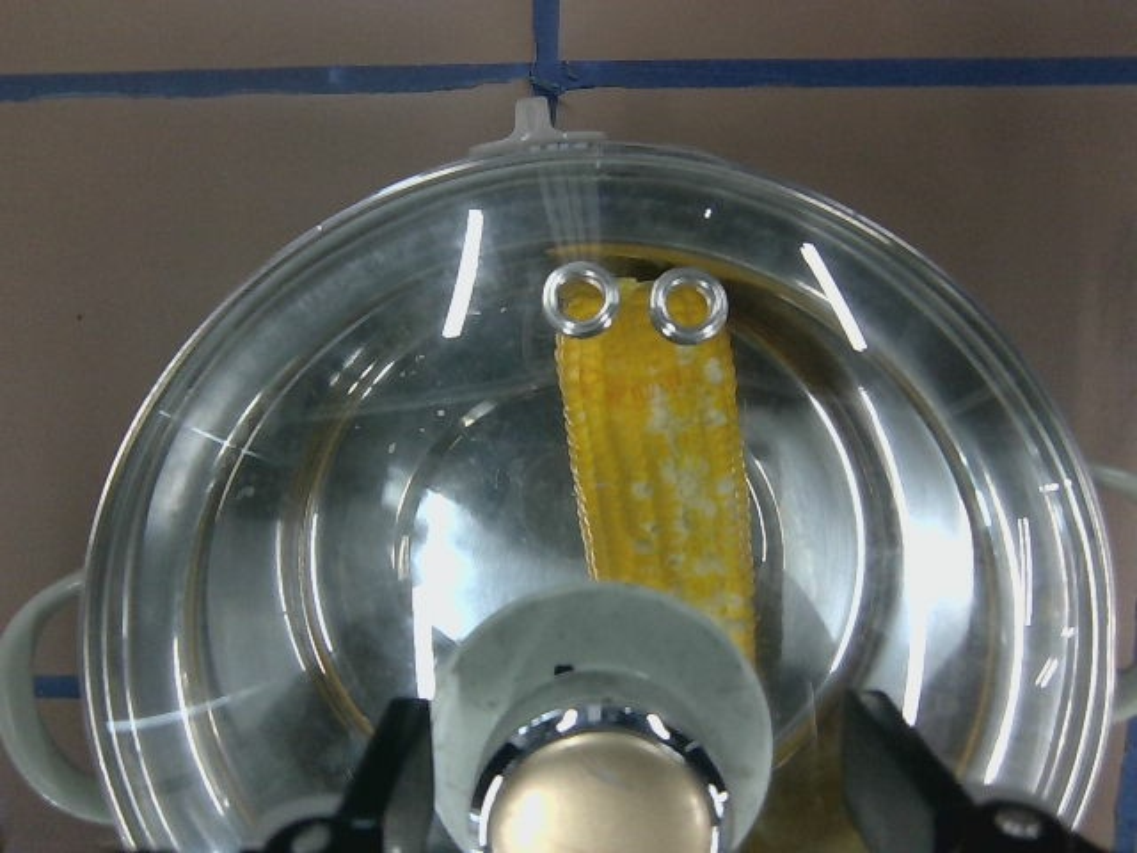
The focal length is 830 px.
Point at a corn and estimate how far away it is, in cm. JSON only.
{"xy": [649, 400], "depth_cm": 22.7}
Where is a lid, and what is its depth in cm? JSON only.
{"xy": [341, 484], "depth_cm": 27.8}
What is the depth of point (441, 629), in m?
0.295
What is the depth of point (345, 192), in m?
0.312
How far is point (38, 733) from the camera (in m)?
0.216
